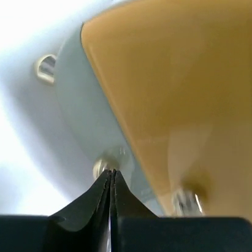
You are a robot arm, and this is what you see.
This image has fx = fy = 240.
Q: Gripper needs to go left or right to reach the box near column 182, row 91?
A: For the box near column 182, row 91, it's right.
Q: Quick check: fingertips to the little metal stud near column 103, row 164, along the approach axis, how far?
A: 1.5 inches along the approach axis.
